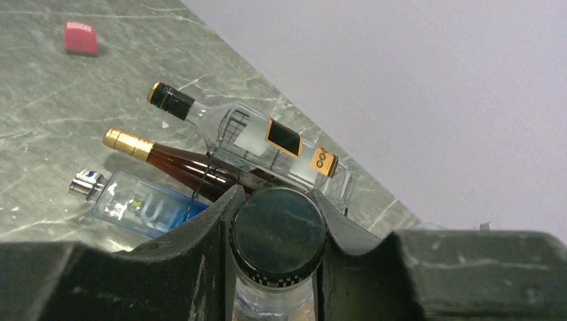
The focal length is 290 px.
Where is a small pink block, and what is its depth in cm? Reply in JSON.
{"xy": [79, 35], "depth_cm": 44.9}
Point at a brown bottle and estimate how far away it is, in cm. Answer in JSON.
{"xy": [184, 164], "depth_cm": 41.1}
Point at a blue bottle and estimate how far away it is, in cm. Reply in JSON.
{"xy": [121, 204], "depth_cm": 34.4}
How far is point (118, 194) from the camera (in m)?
0.34
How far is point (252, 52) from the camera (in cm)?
65.8
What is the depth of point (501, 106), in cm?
48.5
